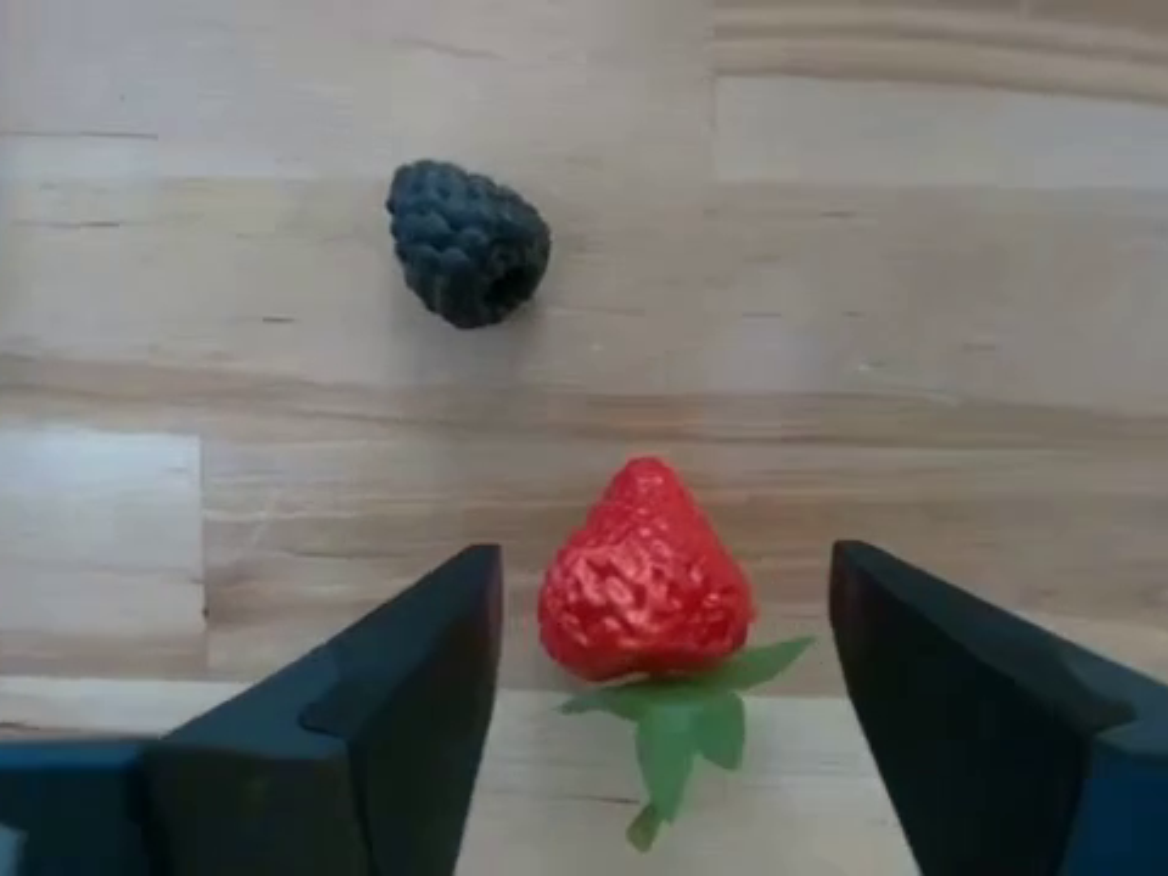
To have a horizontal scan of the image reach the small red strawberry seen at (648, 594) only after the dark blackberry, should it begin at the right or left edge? left
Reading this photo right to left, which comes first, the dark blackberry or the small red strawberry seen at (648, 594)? the small red strawberry
